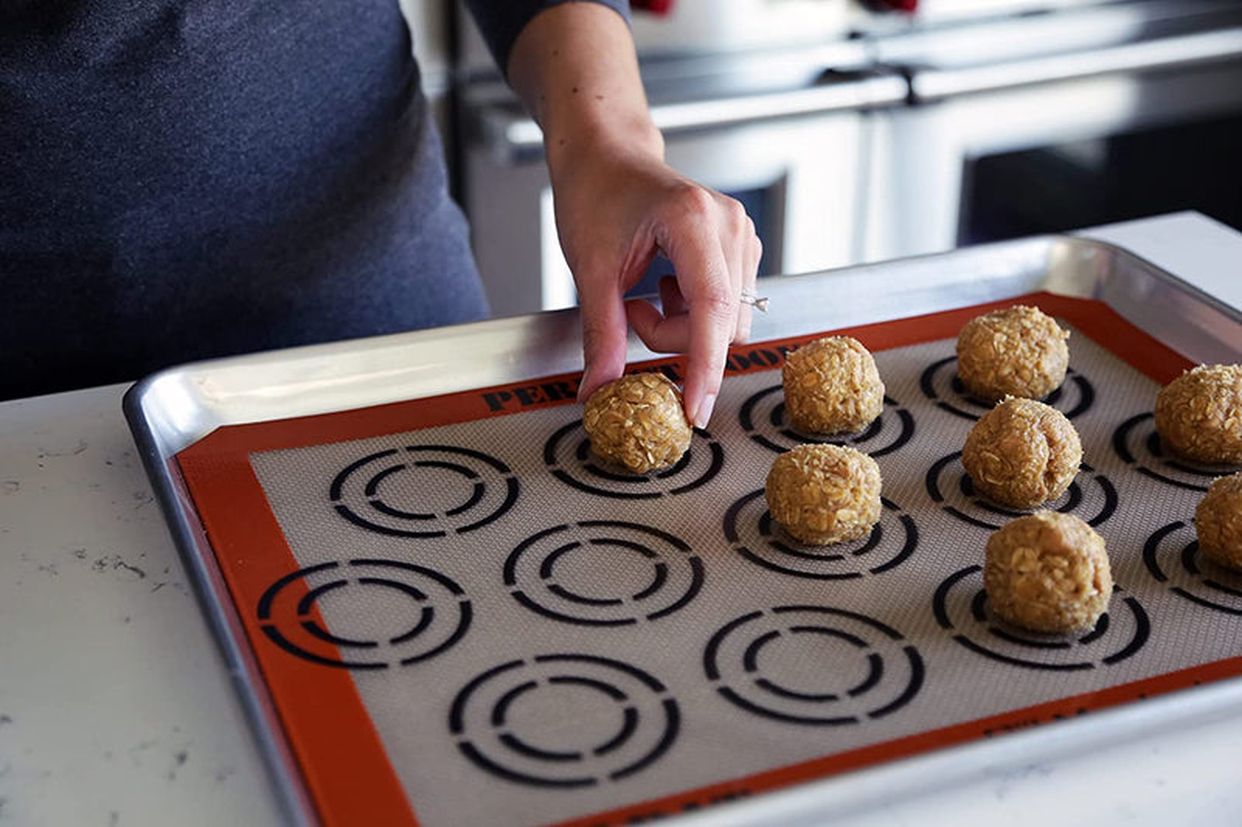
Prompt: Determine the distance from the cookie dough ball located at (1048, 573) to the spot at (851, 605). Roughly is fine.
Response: roughly 6 centimeters

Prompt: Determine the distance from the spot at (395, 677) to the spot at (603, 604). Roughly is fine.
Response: roughly 7 centimeters

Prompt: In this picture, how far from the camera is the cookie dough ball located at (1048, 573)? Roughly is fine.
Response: 68 centimeters from the camera.

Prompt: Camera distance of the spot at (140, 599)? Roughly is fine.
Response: The depth is 71 centimeters.

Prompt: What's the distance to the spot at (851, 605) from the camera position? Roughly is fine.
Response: 70 centimeters from the camera.

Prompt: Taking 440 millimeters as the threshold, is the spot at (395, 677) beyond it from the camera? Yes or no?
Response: yes

